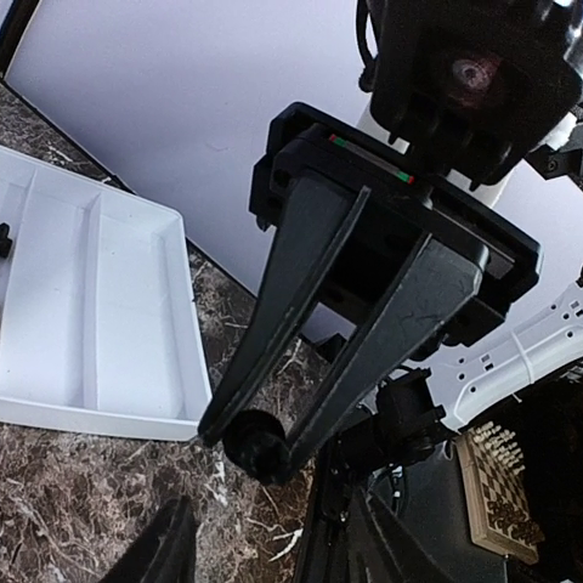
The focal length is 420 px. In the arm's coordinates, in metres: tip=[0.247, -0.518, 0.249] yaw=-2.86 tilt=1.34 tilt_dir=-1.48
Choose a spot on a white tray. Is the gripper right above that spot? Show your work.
White tray: pixel (94, 351)
Where the gripper would land: (56, 579)
Offset right in the image ≈ -0.022 m (as if seen from straight overhead; perspective puts the point's pixel right of the landing spot)
Offset up in the image ≈ 0.180 m
Image right, in the arm's axes = (cos(yaw), sin(yaw)) = (cos(-2.86), sin(-2.86)) = (-0.961, -0.278)
Image up, in the arm's axes = (-sin(yaw), cos(yaw)) = (0.278, -0.961)
Move = offset right × image right + offset up × image up = -0.022 × (-0.961, -0.278) + 0.180 × (0.278, -0.961) = (0.071, -0.167) m
Target = tip + move = (0.247, -0.518) + (0.071, -0.167) = (0.318, -0.685) m
Distance to move = √(0.071² + (-0.167)²) = 0.181 m
Lined up (within 0.02 m)? 0.181 ≥ 0.02, so no
